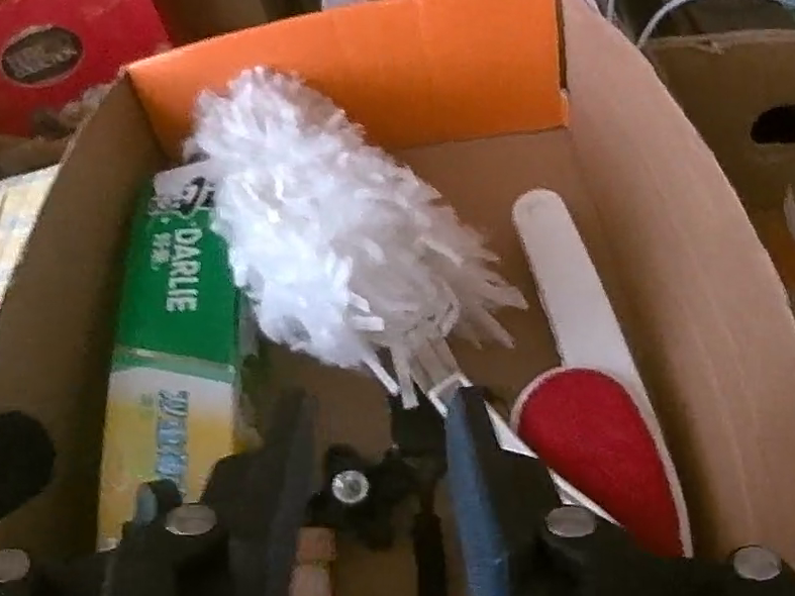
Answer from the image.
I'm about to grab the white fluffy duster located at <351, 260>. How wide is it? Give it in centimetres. Around 7.9 centimetres, I'd say.
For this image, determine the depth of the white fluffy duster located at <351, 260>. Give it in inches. Close to 7.7 inches.
